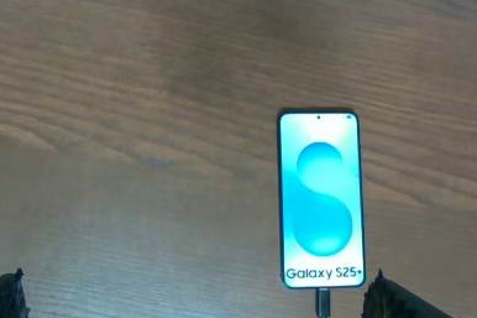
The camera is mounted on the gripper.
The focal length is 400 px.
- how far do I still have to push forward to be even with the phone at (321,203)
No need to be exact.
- 24 centimeters
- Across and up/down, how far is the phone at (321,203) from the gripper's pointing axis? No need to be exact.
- 11 centimeters right; 12 centimeters down
